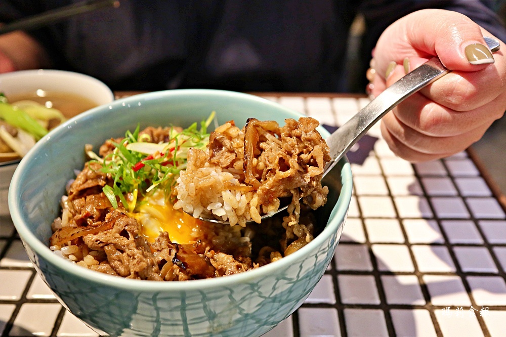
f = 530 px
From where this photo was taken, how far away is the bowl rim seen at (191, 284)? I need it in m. It's about 0.200 m away.
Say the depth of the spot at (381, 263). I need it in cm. It's roughly 30.3 cm from the lens.
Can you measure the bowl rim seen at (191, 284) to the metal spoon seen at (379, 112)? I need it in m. It's about 0.133 m.
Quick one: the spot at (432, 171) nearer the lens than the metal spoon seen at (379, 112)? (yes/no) No
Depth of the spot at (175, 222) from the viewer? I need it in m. 0.271 m.
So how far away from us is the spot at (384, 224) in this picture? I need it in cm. Estimated at 32.9 cm.
